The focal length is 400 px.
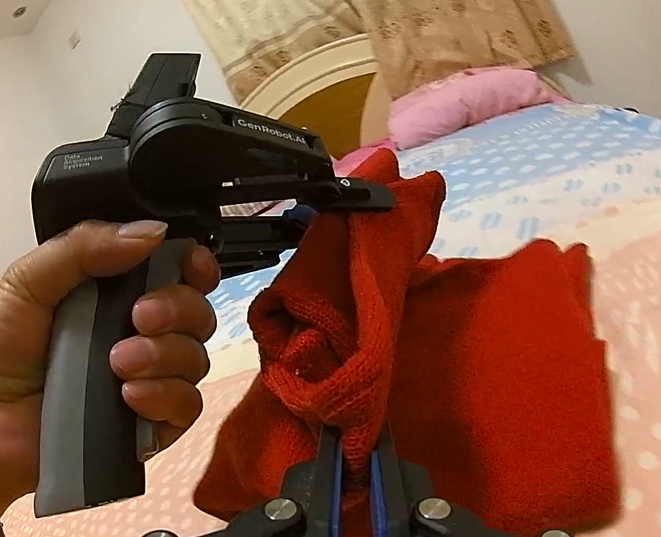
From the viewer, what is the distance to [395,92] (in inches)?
62.64

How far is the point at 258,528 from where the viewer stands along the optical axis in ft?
0.21

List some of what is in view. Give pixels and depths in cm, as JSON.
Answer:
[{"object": "pink cushion", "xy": [469, 97], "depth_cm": 112.7}, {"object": "small red knitted sweater", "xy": [514, 373], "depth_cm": 16.3}]

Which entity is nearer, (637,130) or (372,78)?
(637,130)

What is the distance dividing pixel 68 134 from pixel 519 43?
2.56 metres

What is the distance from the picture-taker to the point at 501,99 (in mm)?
1093

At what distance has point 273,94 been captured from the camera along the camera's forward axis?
1.75 metres

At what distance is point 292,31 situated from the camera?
163.0 cm

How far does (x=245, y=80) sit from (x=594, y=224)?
1.83m

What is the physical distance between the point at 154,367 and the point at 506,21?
180.5 centimetres

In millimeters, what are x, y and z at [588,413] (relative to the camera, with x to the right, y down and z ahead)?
(107, 56, 132)

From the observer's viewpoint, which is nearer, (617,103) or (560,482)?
(560,482)

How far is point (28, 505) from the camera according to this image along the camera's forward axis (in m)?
0.35

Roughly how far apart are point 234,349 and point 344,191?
32.0 centimetres

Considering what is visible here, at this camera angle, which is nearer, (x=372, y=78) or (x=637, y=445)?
(x=637, y=445)

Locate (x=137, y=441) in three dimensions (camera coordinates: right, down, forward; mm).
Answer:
(-63, 54, 110)

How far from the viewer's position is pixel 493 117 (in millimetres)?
1120

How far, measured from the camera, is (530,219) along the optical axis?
369 mm
